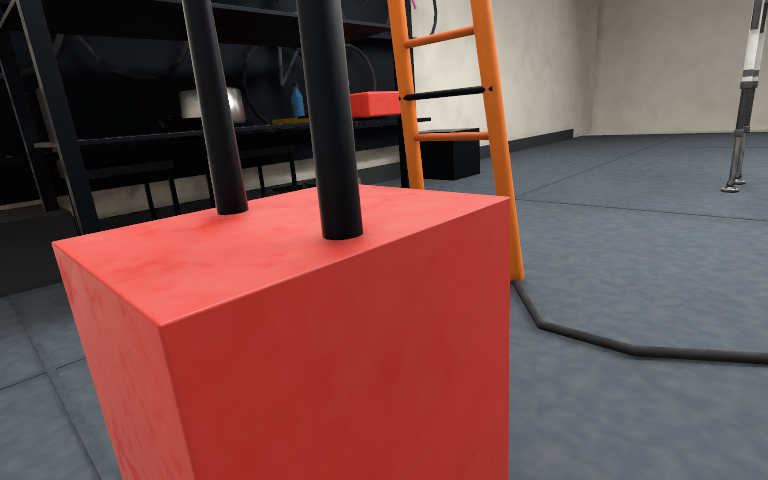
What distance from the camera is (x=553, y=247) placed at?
1996 mm

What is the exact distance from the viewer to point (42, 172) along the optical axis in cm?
203.3

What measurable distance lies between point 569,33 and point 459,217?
7882 millimetres

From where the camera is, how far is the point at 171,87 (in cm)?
266.2

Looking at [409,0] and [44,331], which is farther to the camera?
[409,0]

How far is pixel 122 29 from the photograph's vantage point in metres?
2.035

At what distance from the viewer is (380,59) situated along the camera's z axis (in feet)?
12.638

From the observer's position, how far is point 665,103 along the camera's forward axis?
728.7 centimetres

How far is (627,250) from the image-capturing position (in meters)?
1.884

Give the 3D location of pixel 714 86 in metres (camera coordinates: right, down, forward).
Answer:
(5.184, -2.408, 6.788)

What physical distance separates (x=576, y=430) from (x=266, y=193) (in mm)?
2951

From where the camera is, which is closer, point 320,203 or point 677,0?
point 320,203

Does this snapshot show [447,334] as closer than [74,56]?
Yes

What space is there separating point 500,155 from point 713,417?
2.951ft

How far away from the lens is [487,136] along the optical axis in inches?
57.45

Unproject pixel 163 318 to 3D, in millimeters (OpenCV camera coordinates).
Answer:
(-119, 42, 234)

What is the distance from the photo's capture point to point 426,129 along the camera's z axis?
4.776 metres

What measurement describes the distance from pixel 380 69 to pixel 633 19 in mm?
5886

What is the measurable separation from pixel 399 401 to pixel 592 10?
8924mm

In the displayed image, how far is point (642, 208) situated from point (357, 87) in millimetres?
2381

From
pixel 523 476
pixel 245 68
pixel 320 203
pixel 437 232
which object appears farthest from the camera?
pixel 245 68

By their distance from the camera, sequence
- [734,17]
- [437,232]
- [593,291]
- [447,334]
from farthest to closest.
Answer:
[734,17] → [593,291] → [447,334] → [437,232]

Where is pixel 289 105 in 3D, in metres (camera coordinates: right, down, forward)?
(-0.713, -1.015, 3.265)
